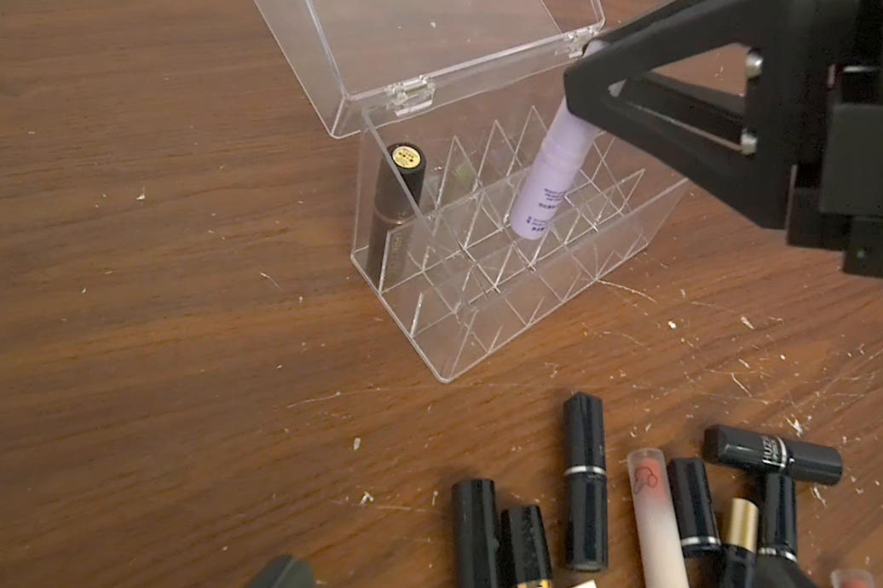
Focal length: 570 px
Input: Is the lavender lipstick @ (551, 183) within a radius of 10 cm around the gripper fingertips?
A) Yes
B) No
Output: B
